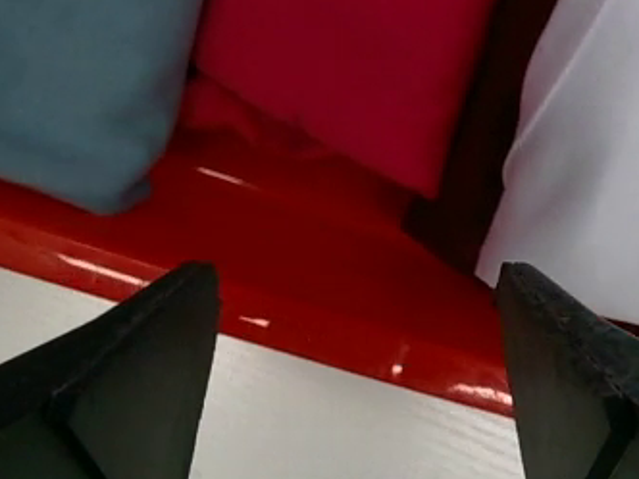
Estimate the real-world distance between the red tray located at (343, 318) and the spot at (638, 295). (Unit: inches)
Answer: 2.8
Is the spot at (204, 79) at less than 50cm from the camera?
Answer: Yes
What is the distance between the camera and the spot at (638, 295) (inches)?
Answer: 6.9
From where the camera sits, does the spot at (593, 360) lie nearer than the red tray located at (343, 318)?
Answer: Yes
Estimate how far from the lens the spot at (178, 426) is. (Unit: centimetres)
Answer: 12.8
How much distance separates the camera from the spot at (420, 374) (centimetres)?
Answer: 18.8
